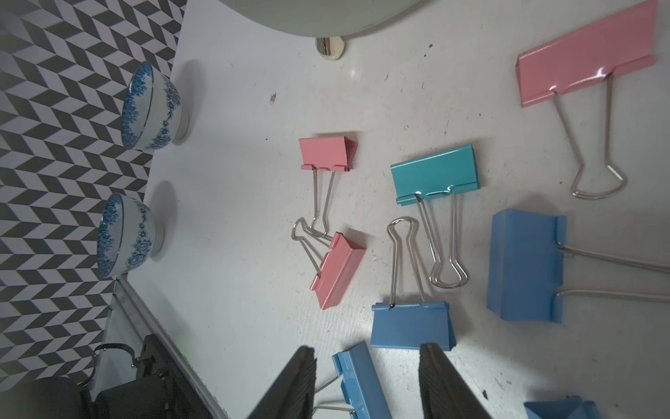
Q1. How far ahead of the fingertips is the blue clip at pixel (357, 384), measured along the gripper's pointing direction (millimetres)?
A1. 27 millimetres.

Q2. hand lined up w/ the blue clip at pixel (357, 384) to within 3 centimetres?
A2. No.

